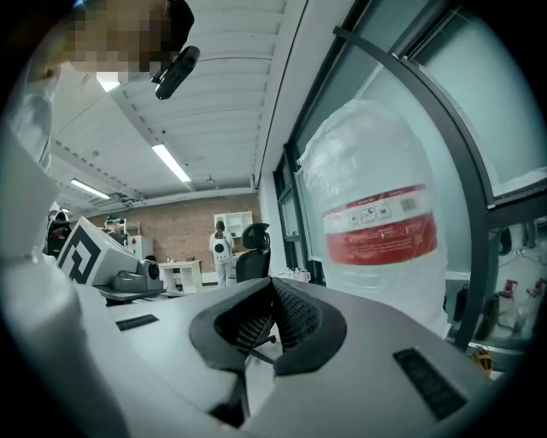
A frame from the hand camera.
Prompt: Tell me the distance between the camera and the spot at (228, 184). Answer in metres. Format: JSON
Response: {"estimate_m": 3.56}

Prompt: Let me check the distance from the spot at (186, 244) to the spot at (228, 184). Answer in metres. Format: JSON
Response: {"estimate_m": 2.06}

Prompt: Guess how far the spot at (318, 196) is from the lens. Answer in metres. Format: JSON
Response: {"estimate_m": 0.25}

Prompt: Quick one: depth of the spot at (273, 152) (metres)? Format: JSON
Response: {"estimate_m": 2.14}

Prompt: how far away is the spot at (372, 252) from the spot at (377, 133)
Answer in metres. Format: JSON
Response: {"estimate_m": 0.18}

